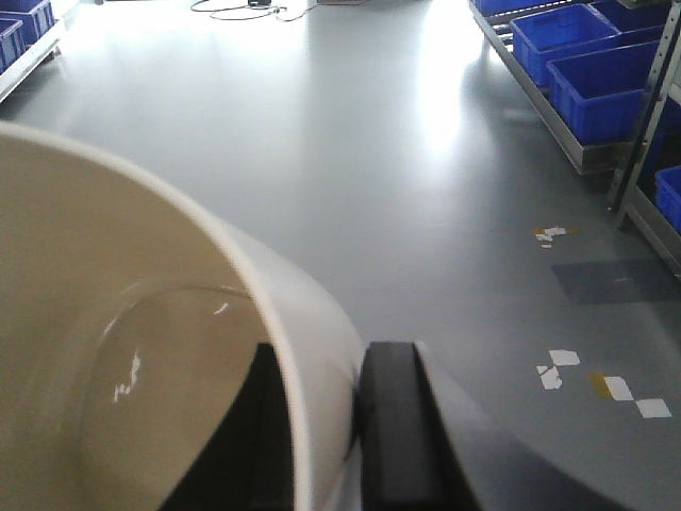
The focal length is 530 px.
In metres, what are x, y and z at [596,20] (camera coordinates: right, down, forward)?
(1.005, -0.845, 2.072)

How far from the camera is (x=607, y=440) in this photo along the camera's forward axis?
1.14 metres

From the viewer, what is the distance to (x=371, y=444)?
0.287ft

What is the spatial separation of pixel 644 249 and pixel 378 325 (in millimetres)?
864

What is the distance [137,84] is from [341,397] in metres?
2.97

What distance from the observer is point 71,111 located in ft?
8.34

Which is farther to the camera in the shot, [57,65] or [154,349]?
[57,65]

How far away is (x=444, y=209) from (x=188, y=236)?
172.9 cm

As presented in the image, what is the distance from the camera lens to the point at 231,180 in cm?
201.9

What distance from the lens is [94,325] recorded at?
17.0cm

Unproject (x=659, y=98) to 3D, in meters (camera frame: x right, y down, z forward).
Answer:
(0.872, -0.377, 1.443)

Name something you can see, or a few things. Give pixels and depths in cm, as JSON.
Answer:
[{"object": "white bin", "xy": [137, 318], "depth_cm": 17.2}]

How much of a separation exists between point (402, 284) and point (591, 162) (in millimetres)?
745

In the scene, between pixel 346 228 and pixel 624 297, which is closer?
pixel 624 297

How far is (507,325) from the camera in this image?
4.607ft

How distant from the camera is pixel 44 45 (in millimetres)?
2753

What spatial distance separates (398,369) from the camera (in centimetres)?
10.6

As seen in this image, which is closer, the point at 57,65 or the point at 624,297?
the point at 624,297
